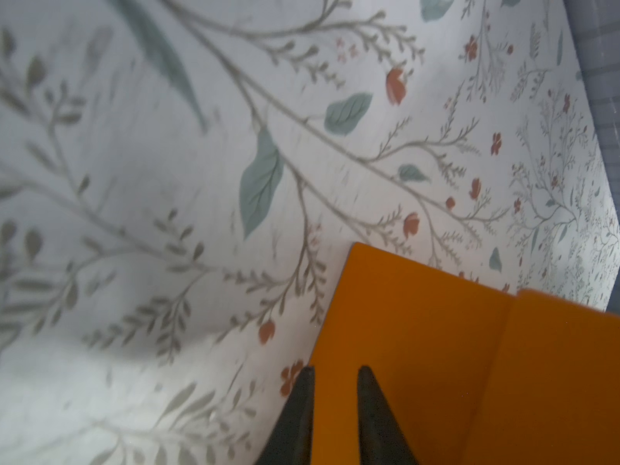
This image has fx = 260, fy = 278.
Operator: the spot at 545,128 vs the spot at 308,326, which is further away
Robot: spot at 545,128
Operator: From this vantage point, how far off is the spot at 473,78? Answer in meters. Round it. Digits only.
Robot: 0.16
Operator: How far apart are the spot at 545,128 and the spot at 569,202 in real space, point to point? Answer in meters. Round it. Digits only.
Robot: 0.14
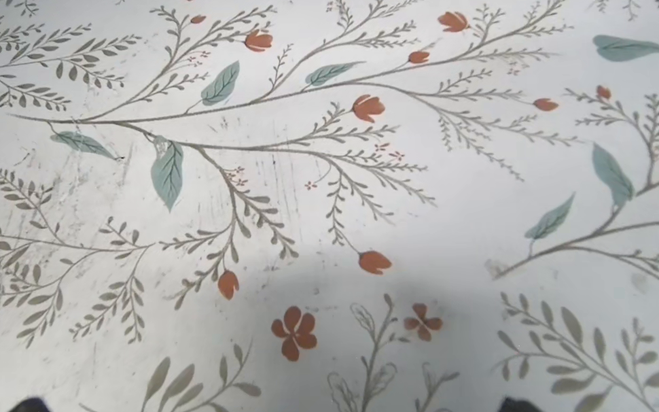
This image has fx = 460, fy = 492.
Operator: the spot at 454,64 vs the spot at 416,231, which is further away
Robot: spot at 454,64
Operator: From this vantage point, how far off is the spot at 403,25? Answer in meters. Round it. Digits only.
Robot: 0.26
Operator: How far apart are the spot at 416,231 and the spot at 454,64 in real space, point to point? Answer in meters. Round it. Digits only.
Robot: 0.10
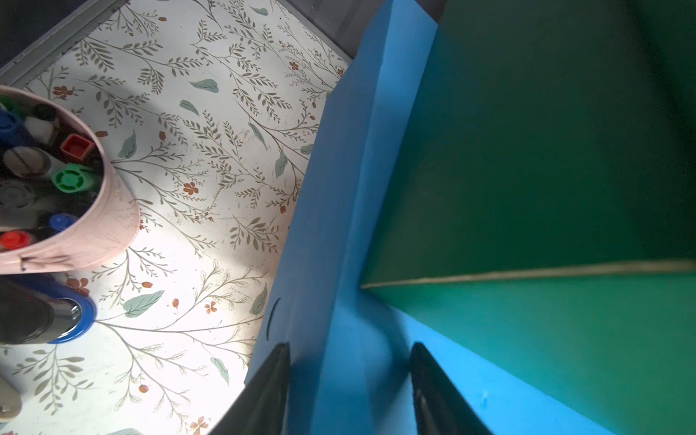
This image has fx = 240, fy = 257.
Operator: the spot at 340,240 vs the spot at 152,303, which is further away
Robot: spot at 152,303
Operator: From this vantage point, how far off is the spot at 115,223? Answer in meters. Round it. Digits only.
Robot: 0.19
Operator: How far apart are the spot at 152,303 and the spot at 340,240 in real space, point to point? Answer in meters. Round it. Digits only.
Robot: 0.25
